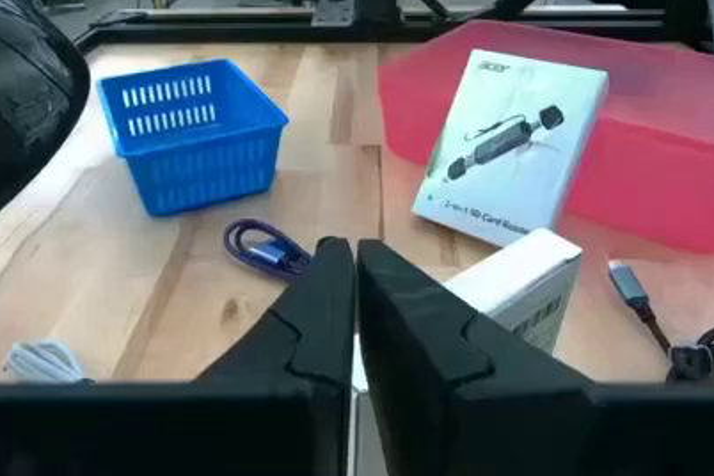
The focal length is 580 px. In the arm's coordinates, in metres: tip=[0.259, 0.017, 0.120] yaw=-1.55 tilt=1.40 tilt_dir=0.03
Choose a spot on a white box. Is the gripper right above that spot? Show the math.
White box: at (528, 102)
Going straight down, the gripper lands: below the image
Gap right in the image: about 0.116 m
Gap up in the image: about 0.214 m
Image right, in the arm's axes = (cos(yaw), sin(yaw)) = (cos(-1.55), sin(-1.55)) = (0.021, -1.000)
Image up, in the arm's axes = (-sin(yaw), cos(yaw)) = (1.000, 0.021)
Move = gap right * image right + gap up * image up = 0.116 * (0.021, -1.000) + 0.214 * (1.000, 0.021) = (0.216, -0.112) m
Goal = tip + move = (0.259, 0.017) + (0.216, -0.112) = (0.475, -0.095) m
Length of the move = sqrt(0.216^2 + (-0.112)^2) = 0.243 m
Lined up (within 0.02 m)? 0.243 >= 0.02, so no
